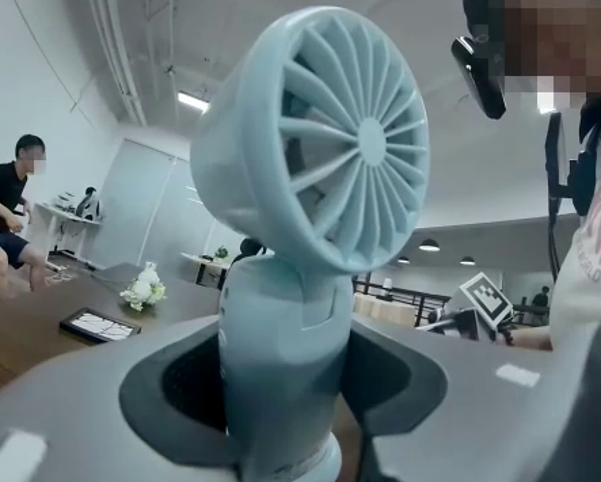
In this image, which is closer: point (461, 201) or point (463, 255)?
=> point (461, 201)
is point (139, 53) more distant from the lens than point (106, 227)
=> no
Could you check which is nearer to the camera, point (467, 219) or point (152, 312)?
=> point (152, 312)
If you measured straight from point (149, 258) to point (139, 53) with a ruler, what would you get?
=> 3.40 m
